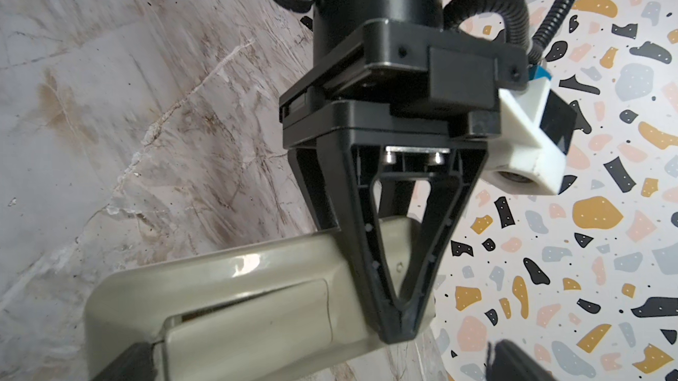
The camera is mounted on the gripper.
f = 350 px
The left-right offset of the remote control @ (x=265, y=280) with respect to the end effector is 1.9 centimeters to the left.
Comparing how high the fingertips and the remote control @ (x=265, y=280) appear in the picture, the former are lower.
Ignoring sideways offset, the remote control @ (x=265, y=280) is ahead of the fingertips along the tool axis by 3.0 centimeters.
